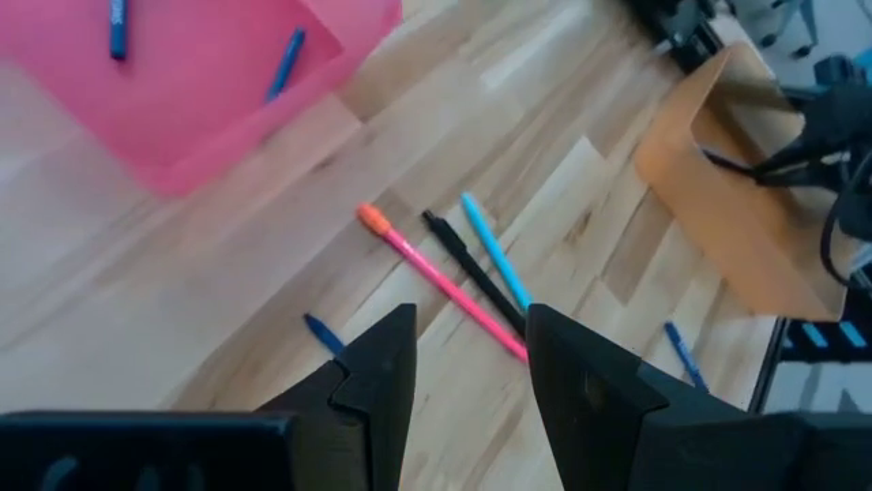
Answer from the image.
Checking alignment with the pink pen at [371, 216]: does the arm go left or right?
left
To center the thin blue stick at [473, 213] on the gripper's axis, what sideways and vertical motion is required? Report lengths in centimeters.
right 2 and down 3
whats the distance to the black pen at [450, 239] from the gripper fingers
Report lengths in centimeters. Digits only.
22
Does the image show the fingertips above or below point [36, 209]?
Below.
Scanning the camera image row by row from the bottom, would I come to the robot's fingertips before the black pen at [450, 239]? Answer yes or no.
Yes.
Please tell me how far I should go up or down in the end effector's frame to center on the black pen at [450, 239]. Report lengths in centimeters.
down 5
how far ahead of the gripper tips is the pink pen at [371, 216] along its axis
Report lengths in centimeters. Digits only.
19
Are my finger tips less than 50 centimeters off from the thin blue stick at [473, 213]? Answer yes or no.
Yes.
